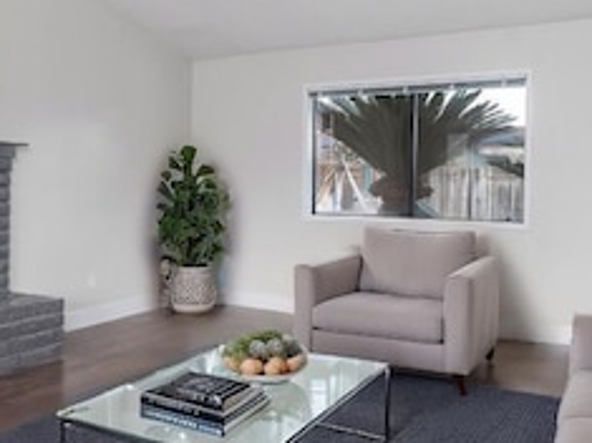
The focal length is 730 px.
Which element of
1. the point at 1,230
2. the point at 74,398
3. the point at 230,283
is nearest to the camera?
the point at 74,398

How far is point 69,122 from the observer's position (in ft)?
17.1

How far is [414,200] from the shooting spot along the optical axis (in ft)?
19.6

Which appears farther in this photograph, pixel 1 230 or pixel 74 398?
pixel 1 230

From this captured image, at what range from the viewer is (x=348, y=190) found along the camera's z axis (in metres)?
6.22

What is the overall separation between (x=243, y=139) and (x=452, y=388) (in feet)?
10.1

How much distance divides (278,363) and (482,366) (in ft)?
6.93

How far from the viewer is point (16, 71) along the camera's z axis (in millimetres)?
4705

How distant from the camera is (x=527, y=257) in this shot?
5562 millimetres

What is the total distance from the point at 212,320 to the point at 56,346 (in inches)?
62.4

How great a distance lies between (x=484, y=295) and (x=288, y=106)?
2585 millimetres

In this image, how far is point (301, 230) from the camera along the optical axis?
629 centimetres

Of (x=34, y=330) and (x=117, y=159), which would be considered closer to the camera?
(x=34, y=330)

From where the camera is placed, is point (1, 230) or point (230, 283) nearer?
point (1, 230)

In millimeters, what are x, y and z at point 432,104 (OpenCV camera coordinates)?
(1004, -919, 5902)

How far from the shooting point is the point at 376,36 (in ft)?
19.1

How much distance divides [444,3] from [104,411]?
3.81 metres

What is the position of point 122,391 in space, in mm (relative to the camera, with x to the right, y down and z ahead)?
(-690, 662, 2795)

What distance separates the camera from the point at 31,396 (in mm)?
3704

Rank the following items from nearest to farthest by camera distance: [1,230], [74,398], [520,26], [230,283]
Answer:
[74,398] < [1,230] < [520,26] < [230,283]

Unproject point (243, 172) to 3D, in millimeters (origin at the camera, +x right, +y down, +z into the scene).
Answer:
(-507, -440, 6465)

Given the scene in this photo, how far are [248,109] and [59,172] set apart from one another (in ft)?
6.33

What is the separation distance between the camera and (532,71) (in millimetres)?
5499
